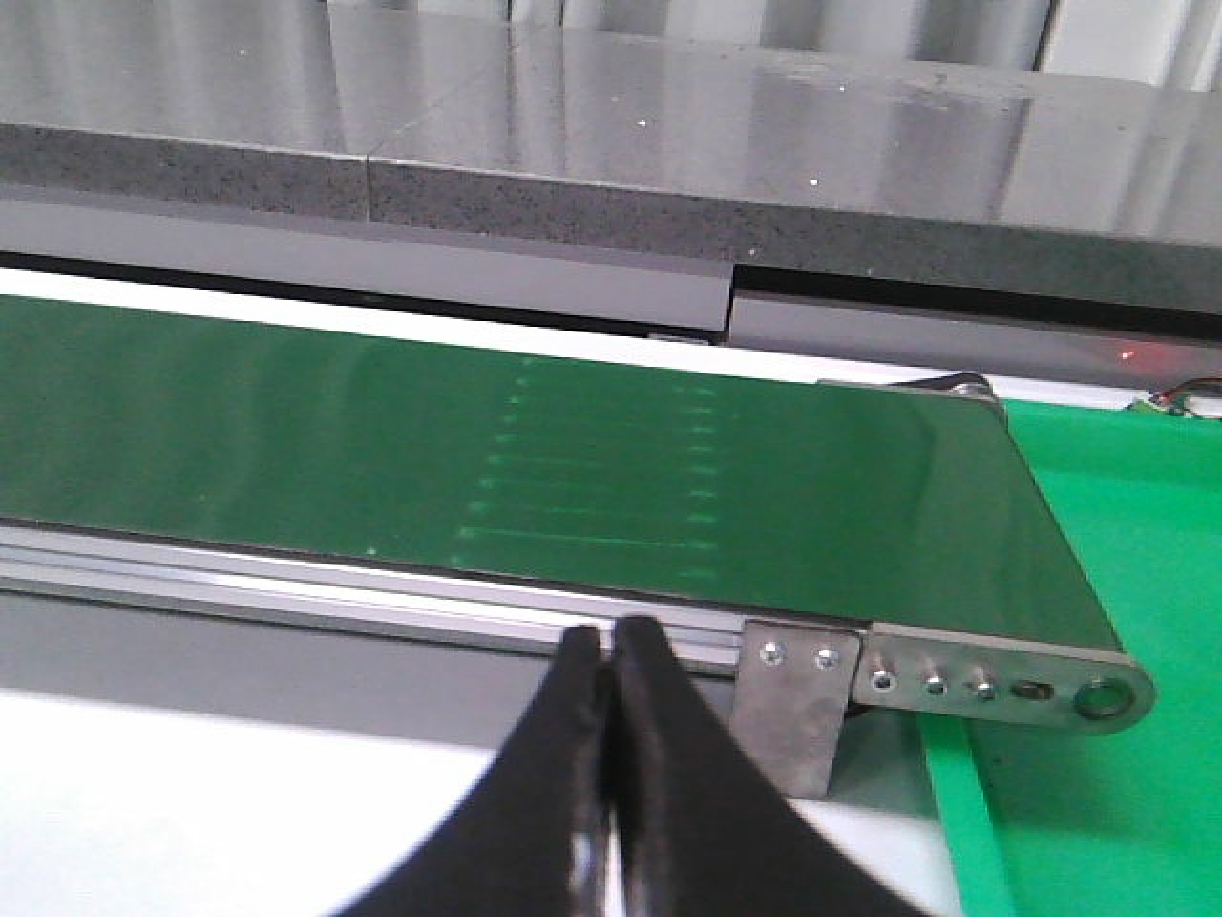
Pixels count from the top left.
Tell which is farther away: the metal end bracket or the green belt.
1) the metal end bracket
2) the green belt
Answer:
2)
how long the metal end bracket is?
1) 8 cm
2) 2 cm
3) 4 cm
4) 15 cm
Answer:
1)
Taking depth into account, what's the distance between the metal end bracket at (955, 673) and the green belt at (480, 461)?
1) 17 cm
2) 11 cm
Answer:
1)
